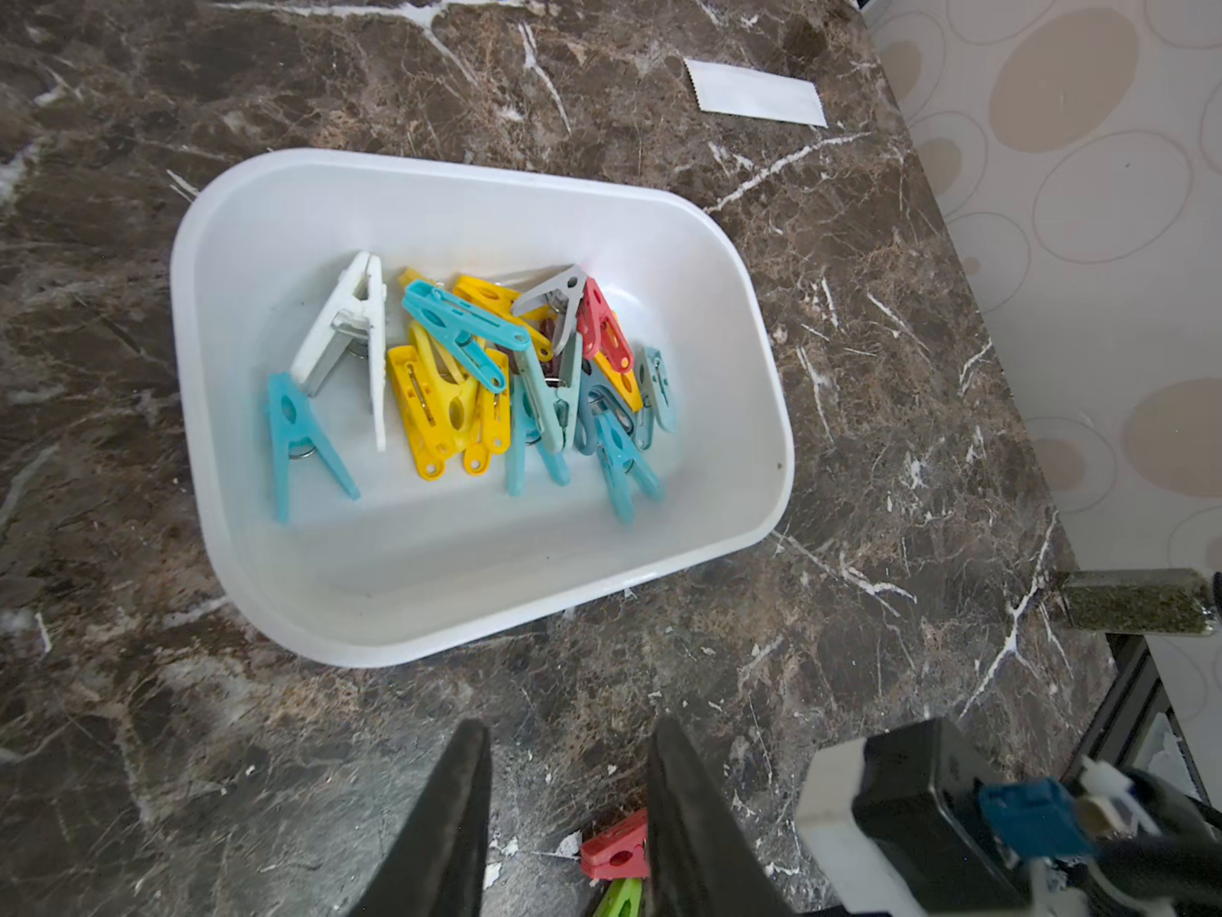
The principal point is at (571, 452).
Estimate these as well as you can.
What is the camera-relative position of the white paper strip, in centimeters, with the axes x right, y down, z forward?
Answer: 13.2, -27.0, 40.1
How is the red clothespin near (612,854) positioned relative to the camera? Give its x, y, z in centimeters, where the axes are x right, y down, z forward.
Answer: 2.1, 16.8, 23.3
